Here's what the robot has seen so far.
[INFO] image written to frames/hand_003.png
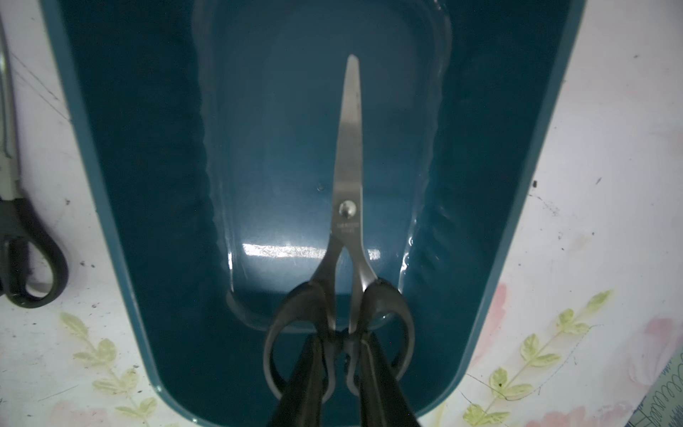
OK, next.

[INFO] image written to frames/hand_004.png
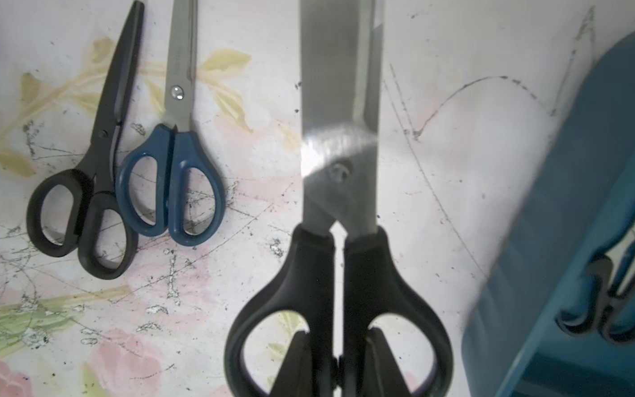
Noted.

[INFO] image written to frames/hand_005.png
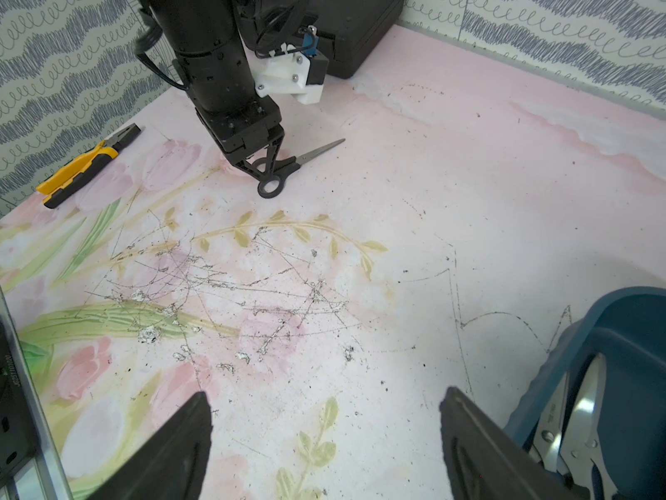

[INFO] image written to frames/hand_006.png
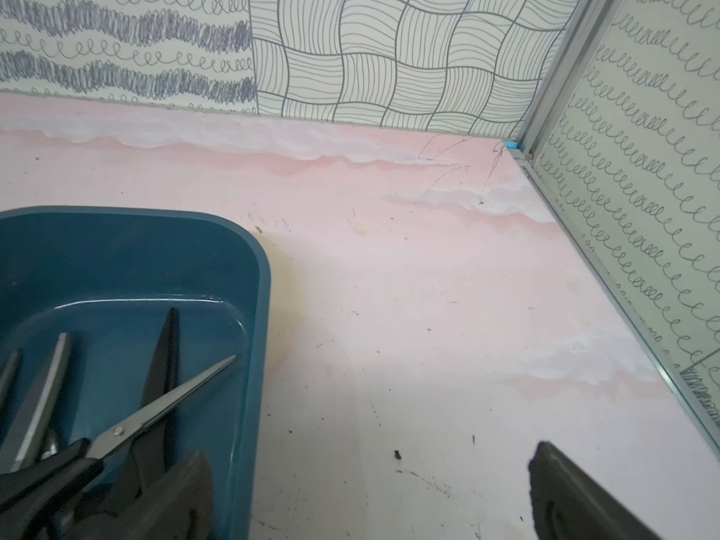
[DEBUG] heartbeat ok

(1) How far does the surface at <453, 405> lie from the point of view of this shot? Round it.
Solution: 22 cm.
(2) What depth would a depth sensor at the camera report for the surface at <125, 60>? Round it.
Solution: 40 cm.
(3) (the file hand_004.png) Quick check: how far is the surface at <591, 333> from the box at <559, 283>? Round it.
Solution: 13 cm.
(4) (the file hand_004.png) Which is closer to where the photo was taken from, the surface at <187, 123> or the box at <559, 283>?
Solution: The box at <559, 283>.
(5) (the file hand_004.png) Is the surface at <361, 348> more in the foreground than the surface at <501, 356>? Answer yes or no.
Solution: Yes.
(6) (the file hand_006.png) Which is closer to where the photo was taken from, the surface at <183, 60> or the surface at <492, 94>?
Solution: The surface at <183, 60>.
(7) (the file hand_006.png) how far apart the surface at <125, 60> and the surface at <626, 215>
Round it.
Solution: 59 cm.
